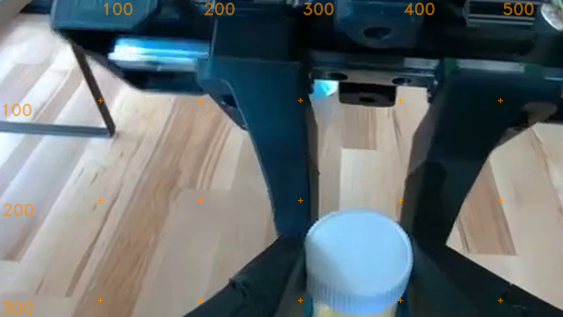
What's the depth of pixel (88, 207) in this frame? Approx. 33.5 cm
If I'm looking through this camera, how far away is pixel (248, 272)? Approx. 7.9 cm
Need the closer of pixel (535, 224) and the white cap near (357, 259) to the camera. The white cap near (357, 259)
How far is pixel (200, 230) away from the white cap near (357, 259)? Approx. 23.8 cm
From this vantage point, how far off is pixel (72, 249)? Approx. 30.9 cm
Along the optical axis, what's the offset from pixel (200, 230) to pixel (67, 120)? Approx. 9.3 cm
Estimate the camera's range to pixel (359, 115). Approx. 39.8 cm
